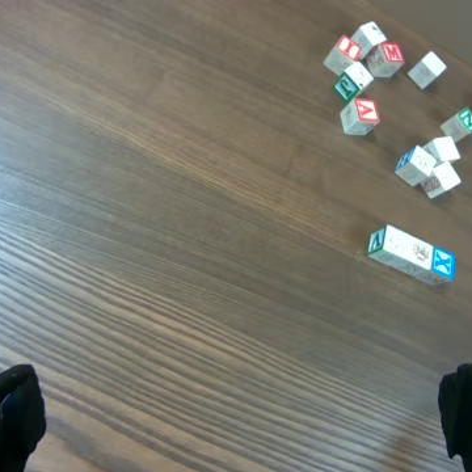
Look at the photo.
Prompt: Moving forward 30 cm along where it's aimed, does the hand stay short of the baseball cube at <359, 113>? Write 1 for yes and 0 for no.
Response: 1

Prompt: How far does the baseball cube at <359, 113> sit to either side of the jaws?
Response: Right: 12.5 cm

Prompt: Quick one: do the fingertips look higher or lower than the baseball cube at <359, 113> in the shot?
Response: Lower

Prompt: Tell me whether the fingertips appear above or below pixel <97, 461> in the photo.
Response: Above

